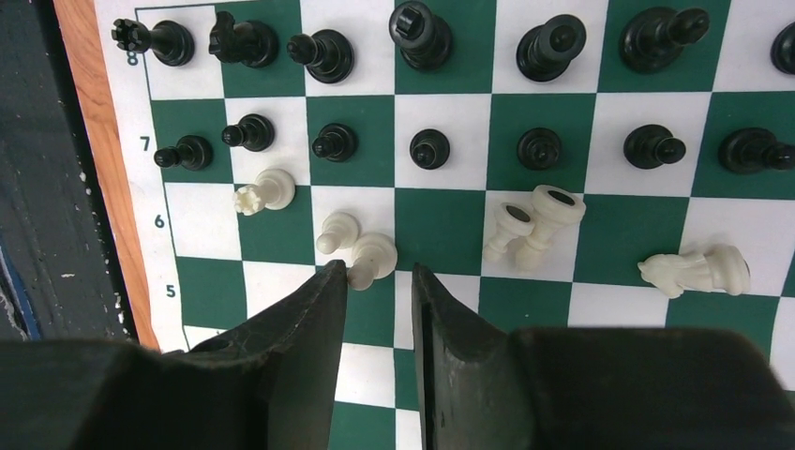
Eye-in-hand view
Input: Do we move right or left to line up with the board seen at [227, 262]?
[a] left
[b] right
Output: [a] left
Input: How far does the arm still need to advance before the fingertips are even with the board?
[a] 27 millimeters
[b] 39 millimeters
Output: [a] 27 millimeters
